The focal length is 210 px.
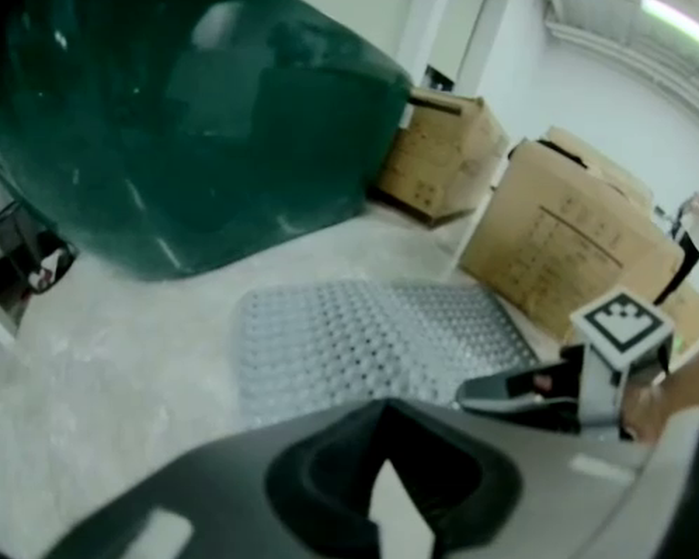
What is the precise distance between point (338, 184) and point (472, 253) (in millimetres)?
464

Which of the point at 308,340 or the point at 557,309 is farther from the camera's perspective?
the point at 557,309

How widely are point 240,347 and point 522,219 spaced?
0.719 m

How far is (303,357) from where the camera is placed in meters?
0.346

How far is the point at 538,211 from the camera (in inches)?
16.16

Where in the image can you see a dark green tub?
(170, 106)

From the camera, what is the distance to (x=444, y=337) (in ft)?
1.363

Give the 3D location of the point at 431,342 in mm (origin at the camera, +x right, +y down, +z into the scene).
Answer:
(165, 127, 395)

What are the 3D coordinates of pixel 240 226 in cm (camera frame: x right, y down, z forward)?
(-24.6, -11.9, 45.7)

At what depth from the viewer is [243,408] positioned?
10.58 inches

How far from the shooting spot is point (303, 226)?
61.8cm

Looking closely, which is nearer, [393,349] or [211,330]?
[393,349]

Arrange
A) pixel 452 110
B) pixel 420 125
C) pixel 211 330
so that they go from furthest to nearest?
pixel 420 125 > pixel 452 110 > pixel 211 330

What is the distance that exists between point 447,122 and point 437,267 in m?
0.519

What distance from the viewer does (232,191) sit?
1.268ft

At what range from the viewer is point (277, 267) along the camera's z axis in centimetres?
52.2

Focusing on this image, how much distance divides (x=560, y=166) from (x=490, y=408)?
1.921ft

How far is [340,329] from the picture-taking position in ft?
1.233
